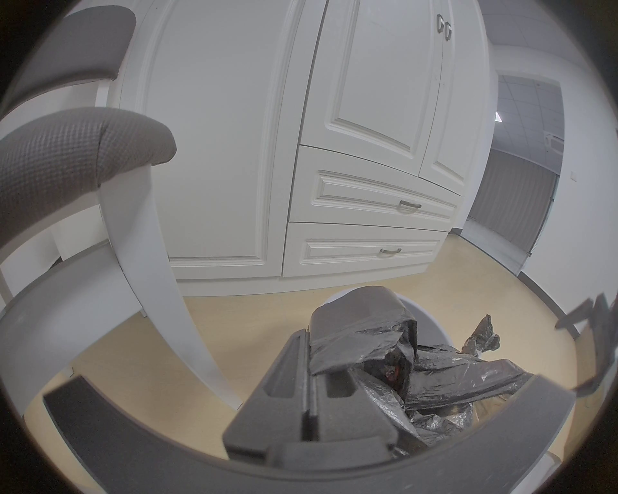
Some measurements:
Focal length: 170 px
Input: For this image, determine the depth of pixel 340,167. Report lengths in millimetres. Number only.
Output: 372
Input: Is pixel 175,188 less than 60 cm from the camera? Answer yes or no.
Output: yes
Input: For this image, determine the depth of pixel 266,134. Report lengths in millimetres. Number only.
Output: 292
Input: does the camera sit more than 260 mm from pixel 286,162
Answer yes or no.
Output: yes
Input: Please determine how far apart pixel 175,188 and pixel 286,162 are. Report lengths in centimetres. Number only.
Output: 24.7
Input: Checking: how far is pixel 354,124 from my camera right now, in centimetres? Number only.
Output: 32.5
